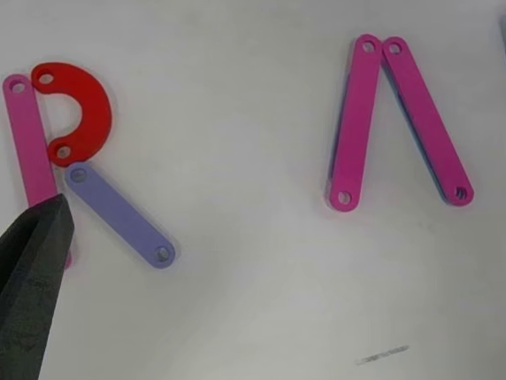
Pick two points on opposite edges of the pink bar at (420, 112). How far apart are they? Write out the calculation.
Physical size ~ 13.2 cm
Opposite edges: (387, 39), (463, 205)
Size in the image = sqrt((463 - 387)**2 + (205 - 39)**2) = 183 px
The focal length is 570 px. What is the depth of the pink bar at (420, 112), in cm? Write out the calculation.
Distance from the camera = focal length * physical size / size in the image = 570 * 13.2 / 183 = 41.1 cm
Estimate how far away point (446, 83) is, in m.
0.424
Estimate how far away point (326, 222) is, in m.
0.387
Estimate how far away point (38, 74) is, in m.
0.367
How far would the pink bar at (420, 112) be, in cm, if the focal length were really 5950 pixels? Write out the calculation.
Distance from the camera = focal length * physical size / size in the image = 5950 * 13.2 / 183 = 429.2 cm
